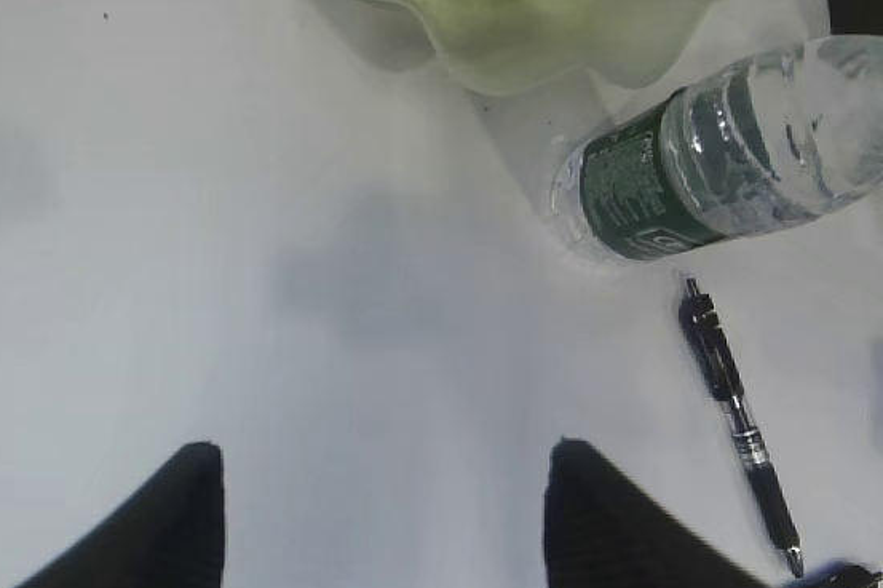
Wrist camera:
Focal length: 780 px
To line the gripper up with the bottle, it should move 12 cm to the right and 3 cm up.
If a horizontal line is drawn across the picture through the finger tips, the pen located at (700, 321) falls above it.
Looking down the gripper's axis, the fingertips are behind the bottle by 15 cm.
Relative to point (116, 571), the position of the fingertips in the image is higher.
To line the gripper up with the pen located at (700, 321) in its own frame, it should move 15 cm to the right and 7 cm down.
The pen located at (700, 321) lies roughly 29 cm from the fingertips.
